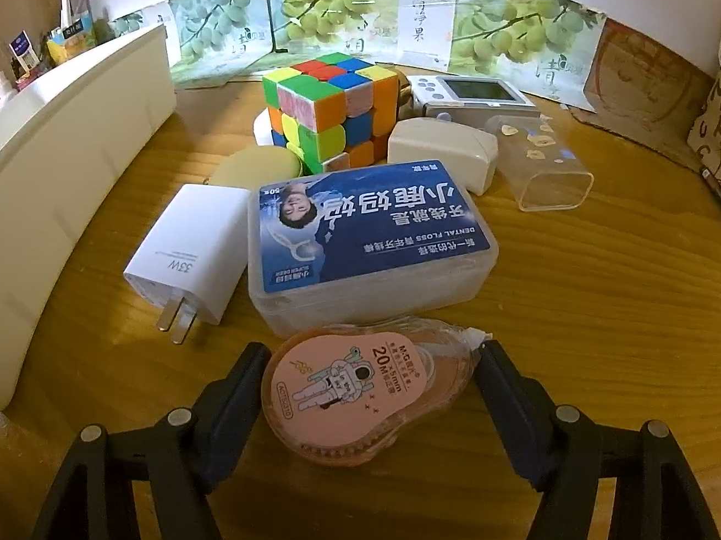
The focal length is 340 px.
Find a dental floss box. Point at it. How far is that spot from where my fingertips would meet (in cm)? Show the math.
Where the fingertips would meet: at (378, 349), depth ≈ 12.9 cm
Dental floss box: at (370, 237), depth ≈ 11.9 cm
Forward = object depth - fingertip depth = 11.9 - 12.9 = -1.0 cm
Right of the fingertips ≈ -0.3 cm
Down from the fingertips ≈ -4.3 cm
Straight-line distance = sqrt(forward^2 + right^2 + down^2) = sqrt((-1.0)^2 + (-0.3)^2 + (-4.3)^2) = 4.4 cm
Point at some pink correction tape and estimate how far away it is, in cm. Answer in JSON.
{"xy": [359, 396], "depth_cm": 9.2}
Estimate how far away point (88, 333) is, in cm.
12.4
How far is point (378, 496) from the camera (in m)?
0.09
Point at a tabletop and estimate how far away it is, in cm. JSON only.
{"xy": [616, 309], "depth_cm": 13.9}
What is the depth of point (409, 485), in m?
0.10
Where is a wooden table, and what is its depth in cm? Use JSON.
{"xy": [589, 319], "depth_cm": 13.6}
